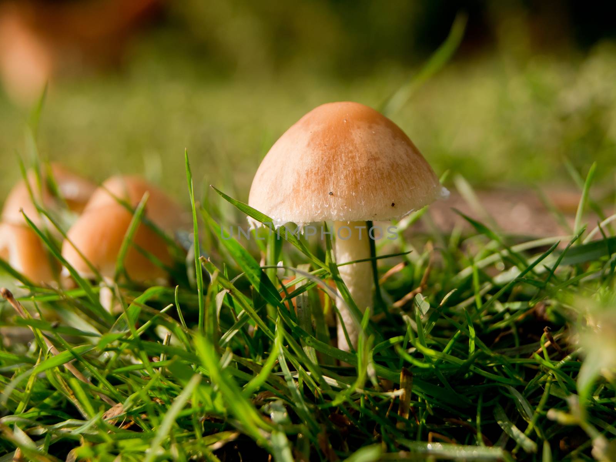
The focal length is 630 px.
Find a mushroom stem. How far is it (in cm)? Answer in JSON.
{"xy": [352, 275], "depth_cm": 13.7}
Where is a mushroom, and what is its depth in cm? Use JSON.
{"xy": [344, 185], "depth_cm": 11.8}
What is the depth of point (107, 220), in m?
0.166
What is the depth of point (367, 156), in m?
0.121
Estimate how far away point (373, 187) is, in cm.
11.9
